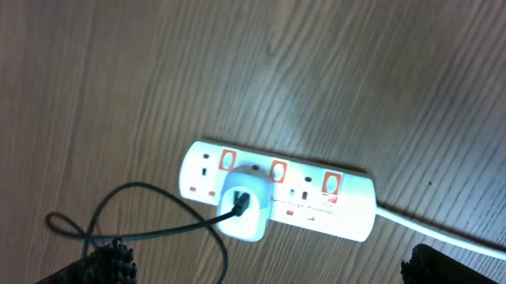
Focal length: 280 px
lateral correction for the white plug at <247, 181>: 26 millimetres to the left.
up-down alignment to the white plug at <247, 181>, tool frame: 57 millimetres down.
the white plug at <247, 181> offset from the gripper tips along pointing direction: 151 millimetres.
